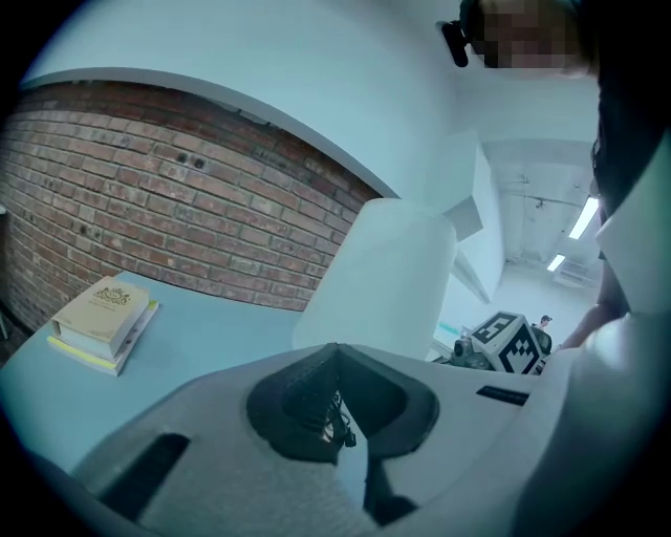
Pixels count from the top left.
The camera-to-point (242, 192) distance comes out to 0.494 m.
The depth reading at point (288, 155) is 0.533 m.
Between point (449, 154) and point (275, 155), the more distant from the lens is point (449, 154).
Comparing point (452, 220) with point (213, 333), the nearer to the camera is point (213, 333).
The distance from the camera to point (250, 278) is 0.582 m.
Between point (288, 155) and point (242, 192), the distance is 0.229 m.
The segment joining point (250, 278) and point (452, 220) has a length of 1.124 m.
